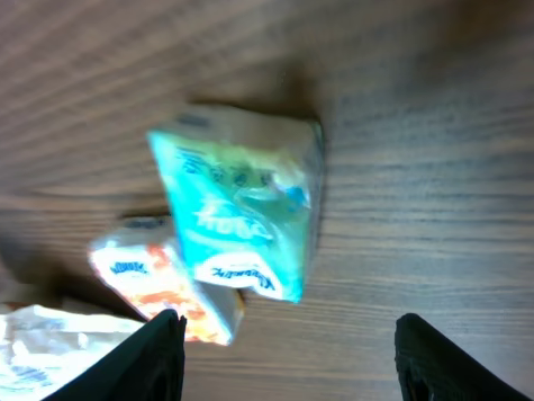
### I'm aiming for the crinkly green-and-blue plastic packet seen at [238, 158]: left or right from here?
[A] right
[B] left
B

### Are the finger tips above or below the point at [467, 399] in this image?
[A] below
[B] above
B

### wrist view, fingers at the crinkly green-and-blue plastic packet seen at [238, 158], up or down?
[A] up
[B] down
A

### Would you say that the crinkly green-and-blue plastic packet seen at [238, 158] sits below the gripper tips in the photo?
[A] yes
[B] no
B

